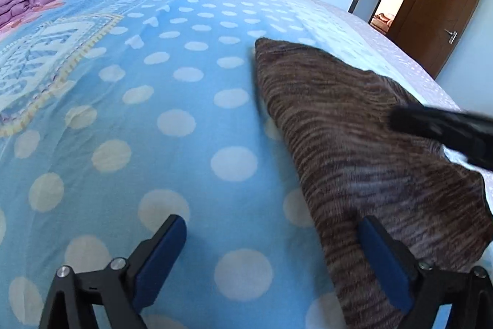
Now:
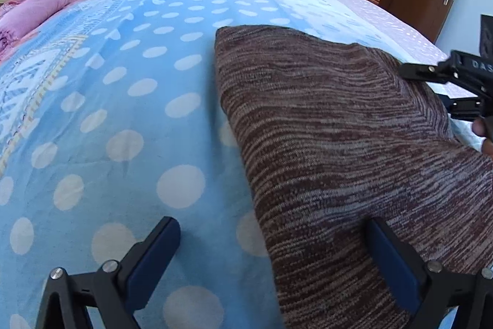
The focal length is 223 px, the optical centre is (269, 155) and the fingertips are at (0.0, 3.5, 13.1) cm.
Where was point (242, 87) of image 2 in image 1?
[286, 95]
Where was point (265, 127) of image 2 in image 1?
[311, 123]
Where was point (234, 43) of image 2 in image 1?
[275, 55]
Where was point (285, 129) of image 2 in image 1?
[326, 126]
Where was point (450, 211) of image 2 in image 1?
[443, 207]
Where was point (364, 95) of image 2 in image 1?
[378, 112]
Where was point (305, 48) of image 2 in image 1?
[332, 68]
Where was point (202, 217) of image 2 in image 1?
[254, 191]
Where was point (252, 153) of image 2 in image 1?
[302, 141]
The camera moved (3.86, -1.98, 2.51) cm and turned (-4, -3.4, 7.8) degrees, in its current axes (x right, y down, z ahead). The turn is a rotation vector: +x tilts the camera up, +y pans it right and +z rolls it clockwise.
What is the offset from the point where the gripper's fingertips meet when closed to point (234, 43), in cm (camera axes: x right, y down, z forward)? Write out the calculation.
Same point in image 1: (275, 55)
Lens distortion: too large to triangulate
Depth by eye ≈ 17.8 cm
Right of the camera ≈ -3.2 cm
Down from the camera ≈ -10.0 cm
From the fingertips = (right, down, depth) - fingertips = (-3.2, -10.0, 17.8) - (0.0, 3.5, 13.1) = (-3.2, -13.5, 4.7) cm
Would the fingertips close on that exact spot? no
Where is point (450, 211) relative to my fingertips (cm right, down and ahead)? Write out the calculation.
Same point in image 1: (443, 207)
Lens distortion: too large to triangulate
Depth by eye ≈ 11.5 cm
Right of the camera ≈ 12.8 cm
Down from the camera ≈ 4.0 cm
From the fingertips = (right, down, depth) - fingertips = (12.8, 4.0, 11.5) - (0.0, 3.5, 13.1) = (12.8, 0.5, -1.6) cm
Would the fingertips close on that exact spot? no
